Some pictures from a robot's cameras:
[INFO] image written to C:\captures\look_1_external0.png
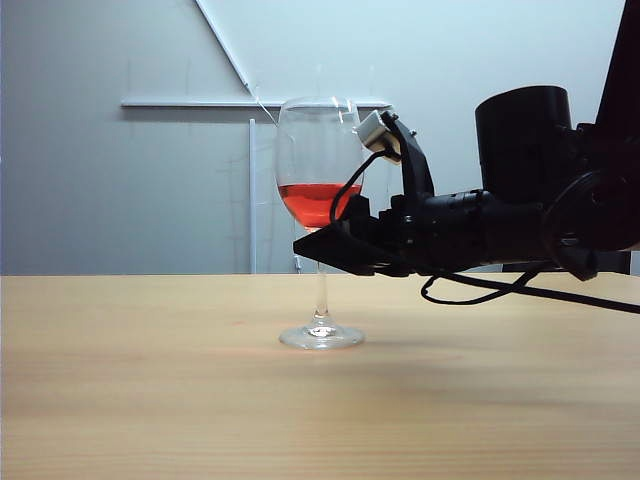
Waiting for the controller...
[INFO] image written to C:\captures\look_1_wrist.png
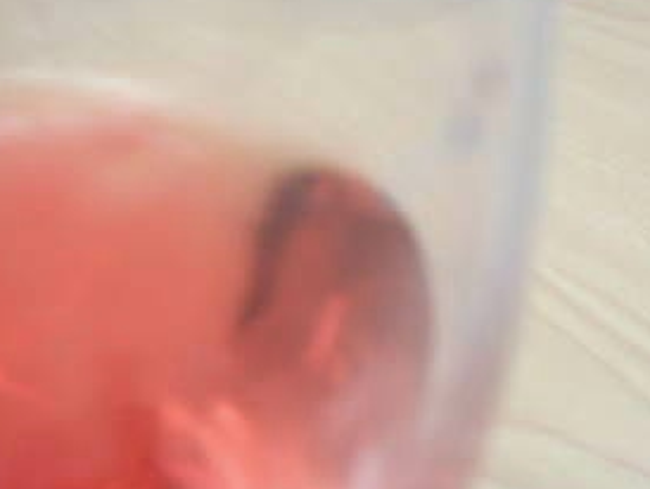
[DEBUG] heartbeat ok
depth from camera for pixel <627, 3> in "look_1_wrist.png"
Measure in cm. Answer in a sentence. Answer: In camera coordinates, pixel <627, 3> in "look_1_wrist.png" has a depth of 46.8 cm.
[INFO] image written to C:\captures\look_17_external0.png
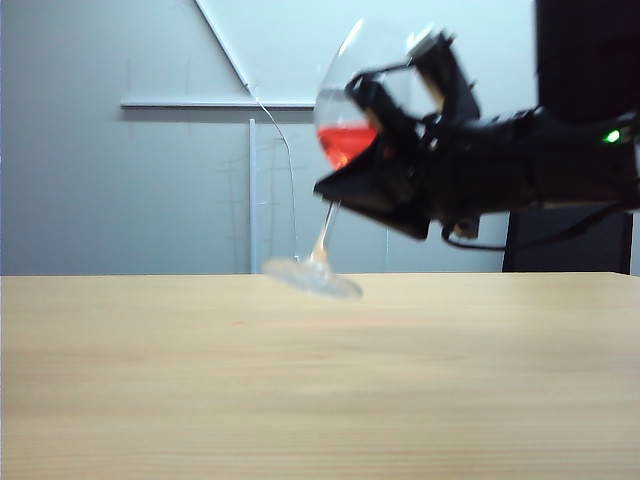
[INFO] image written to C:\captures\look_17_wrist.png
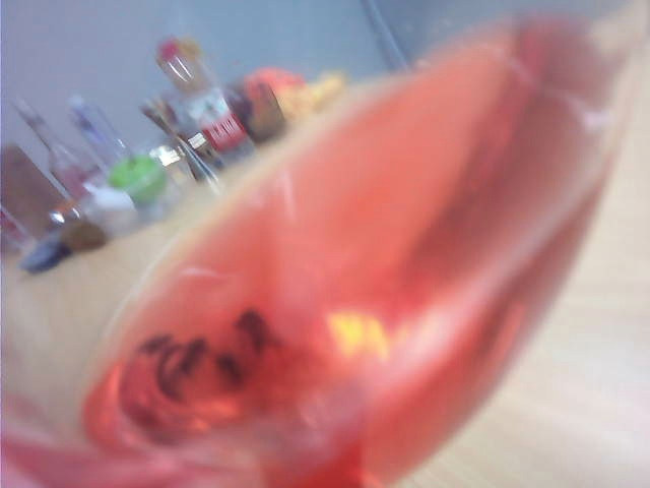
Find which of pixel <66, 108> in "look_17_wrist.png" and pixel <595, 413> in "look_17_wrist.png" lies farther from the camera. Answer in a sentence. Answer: Of pixel <66, 108> in "look_17_wrist.png" and pixel <595, 413> in "look_17_wrist.png", the one farther from the camera is pixel <66, 108> in "look_17_wrist.png".
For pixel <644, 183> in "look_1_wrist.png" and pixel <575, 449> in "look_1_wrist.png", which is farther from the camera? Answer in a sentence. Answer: Of the two, pixel <644, 183> in "look_1_wrist.png" and pixel <575, 449> in "look_1_wrist.png", the farther is pixel <644, 183> in "look_1_wrist.png".
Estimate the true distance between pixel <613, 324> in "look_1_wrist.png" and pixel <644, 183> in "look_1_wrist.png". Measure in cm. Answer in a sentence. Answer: The 3D distance between pixel <613, 324> in "look_1_wrist.png" and pixel <644, 183> in "look_1_wrist.png" comes to 7.4 cm.
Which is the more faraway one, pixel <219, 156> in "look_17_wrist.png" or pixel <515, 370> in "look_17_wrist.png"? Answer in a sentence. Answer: Between pixel <219, 156> in "look_17_wrist.png" and pixel <515, 370> in "look_17_wrist.png", the more distant from the lens is pixel <219, 156> in "look_17_wrist.png".
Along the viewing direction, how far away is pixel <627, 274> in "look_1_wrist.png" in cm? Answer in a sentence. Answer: Relative to the camera, pixel <627, 274> in "look_1_wrist.png" sits at a depth of 29.9 cm.
